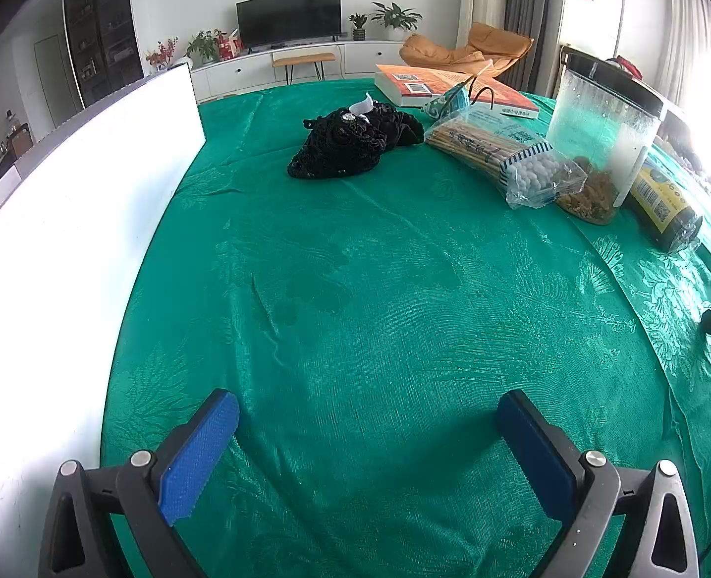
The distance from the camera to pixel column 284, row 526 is 2.9 in.
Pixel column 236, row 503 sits 3.1 in from the camera.
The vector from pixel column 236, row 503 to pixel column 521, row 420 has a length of 3.8 in.
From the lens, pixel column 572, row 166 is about 5.9 in away.
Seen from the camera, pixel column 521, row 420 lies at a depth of 3.1 in.
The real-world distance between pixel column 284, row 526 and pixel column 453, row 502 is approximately 2.2 in.
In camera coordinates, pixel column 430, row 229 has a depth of 6.2 in.
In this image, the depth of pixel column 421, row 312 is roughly 4.9 in.
